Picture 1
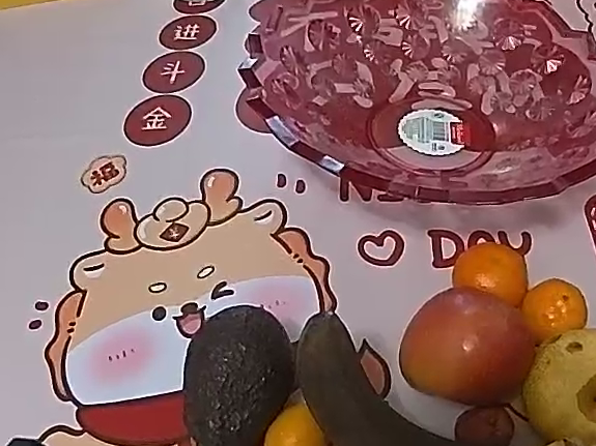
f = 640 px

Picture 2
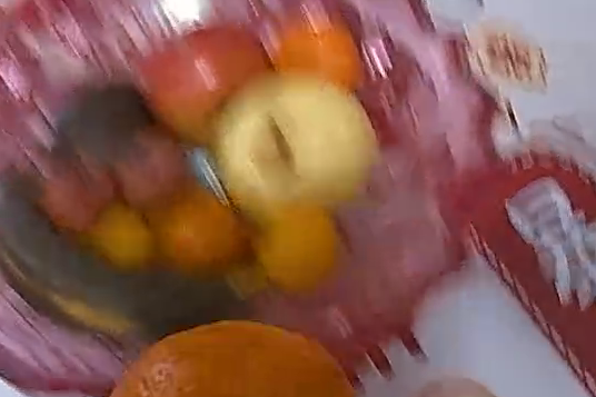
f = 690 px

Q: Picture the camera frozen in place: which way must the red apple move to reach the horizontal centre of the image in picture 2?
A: Right
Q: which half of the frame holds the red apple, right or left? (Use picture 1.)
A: Right
